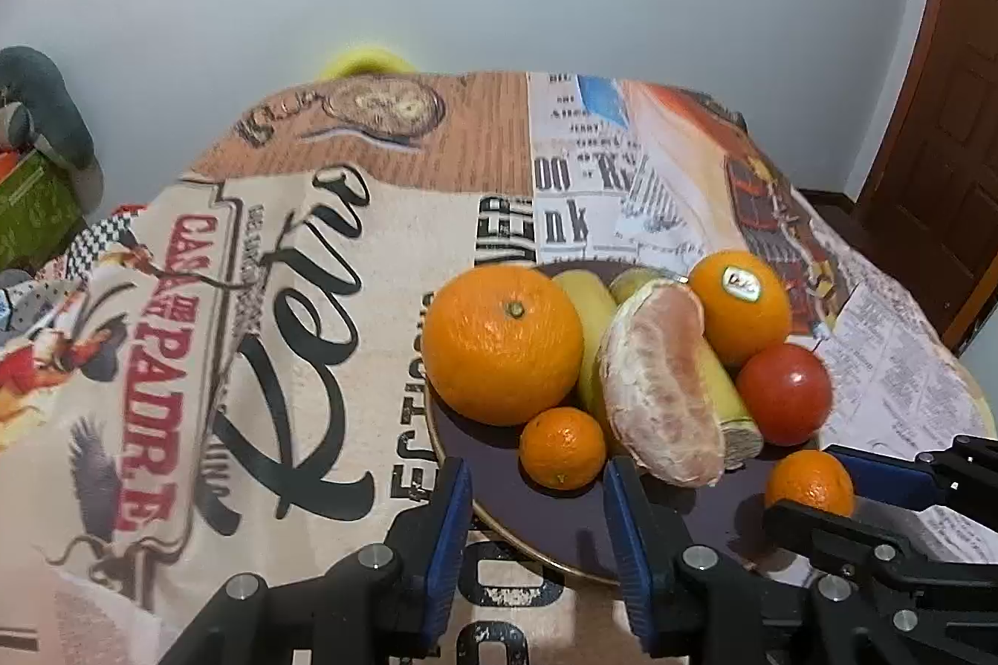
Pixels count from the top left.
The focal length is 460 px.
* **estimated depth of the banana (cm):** 18.4
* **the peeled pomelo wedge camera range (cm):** 15.8
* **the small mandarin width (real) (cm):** 3.4
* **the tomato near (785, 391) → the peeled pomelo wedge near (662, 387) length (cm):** 7.1
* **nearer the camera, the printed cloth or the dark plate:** dark plate
